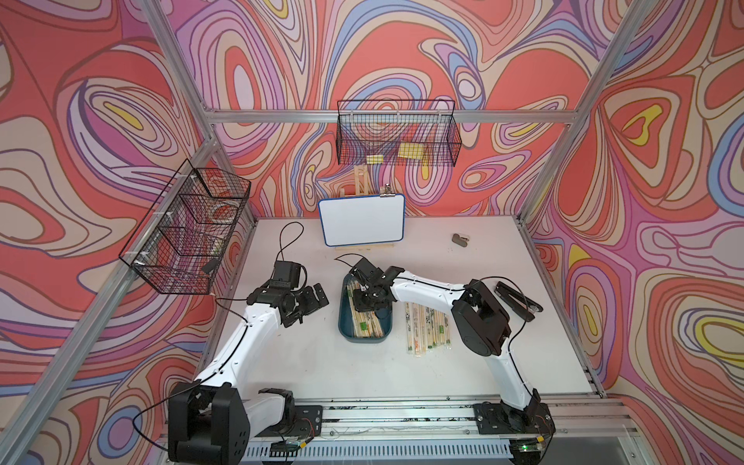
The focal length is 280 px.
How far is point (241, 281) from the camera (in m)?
1.028
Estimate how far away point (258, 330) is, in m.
0.512
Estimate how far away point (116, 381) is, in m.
0.619
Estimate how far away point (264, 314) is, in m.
0.543
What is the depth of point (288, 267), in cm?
66.6
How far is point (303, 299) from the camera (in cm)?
73.5
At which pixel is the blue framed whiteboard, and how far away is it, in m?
(349, 226), 1.046 m
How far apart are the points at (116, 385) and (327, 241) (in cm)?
67.2
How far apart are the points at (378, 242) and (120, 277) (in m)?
0.737
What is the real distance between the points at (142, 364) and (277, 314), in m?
0.416
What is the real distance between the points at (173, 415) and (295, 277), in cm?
34.4
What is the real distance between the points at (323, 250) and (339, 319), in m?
0.308
